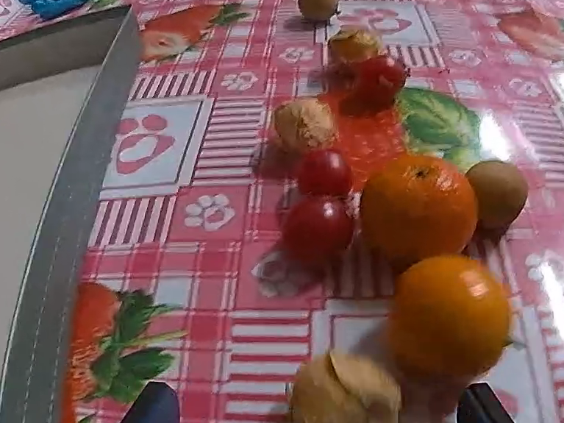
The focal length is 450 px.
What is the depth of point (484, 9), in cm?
28.4
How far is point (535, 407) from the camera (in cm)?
12.4
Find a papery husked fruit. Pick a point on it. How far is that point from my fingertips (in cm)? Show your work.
Where the fingertips would meet: at (316, 387), depth: about 13.1 cm
Papery husked fruit: at (346, 406), depth: about 10.7 cm
Ahead = object depth - fingertip depth = 10.7 - 13.1 = -2.4 cm
Right of the fingertips: about 0.7 cm
Down from the fingertips: about -0.1 cm
Distance = sqrt(ahead^2 + right^2 + down^2) = sqrt((-2.4)^2 + 0.7^2 + (-0.1)^2) = 2.5 cm
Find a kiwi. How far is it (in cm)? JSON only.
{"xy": [497, 193], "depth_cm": 15.1}
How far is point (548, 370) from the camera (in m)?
0.131
